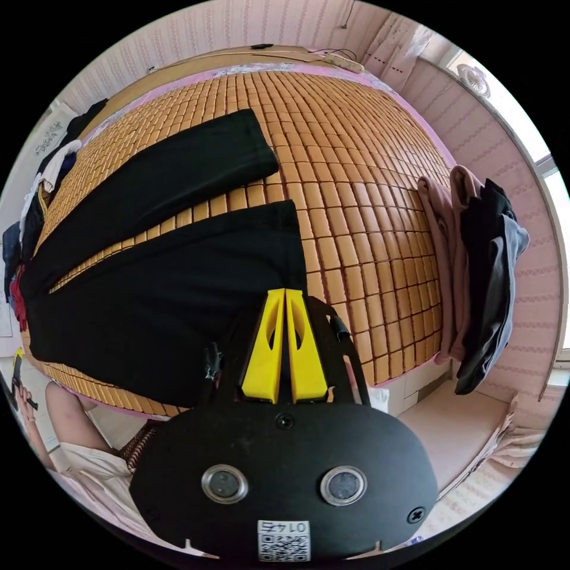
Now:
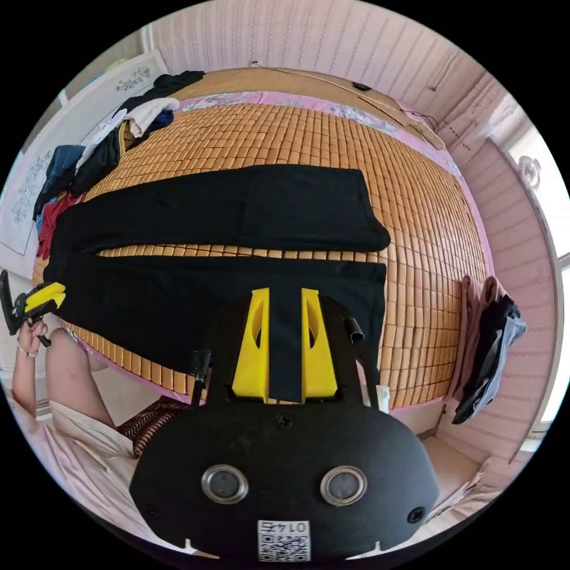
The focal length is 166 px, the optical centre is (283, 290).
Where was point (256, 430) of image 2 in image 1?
on the gripper
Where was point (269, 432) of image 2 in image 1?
on the gripper
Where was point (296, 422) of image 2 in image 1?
on the gripper
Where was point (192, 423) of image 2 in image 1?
on the gripper
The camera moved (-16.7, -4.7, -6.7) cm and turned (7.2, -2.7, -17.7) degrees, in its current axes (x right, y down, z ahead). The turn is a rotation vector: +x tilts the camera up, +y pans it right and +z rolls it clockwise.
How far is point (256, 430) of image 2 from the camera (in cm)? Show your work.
Same point in image 1: it moves with the camera, so can't triangulate
Estimated depth ≈ 4.1 cm
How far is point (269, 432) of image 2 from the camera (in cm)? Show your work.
Same point in image 1: it moves with the camera, so can't triangulate
Estimated depth ≈ 4.0 cm
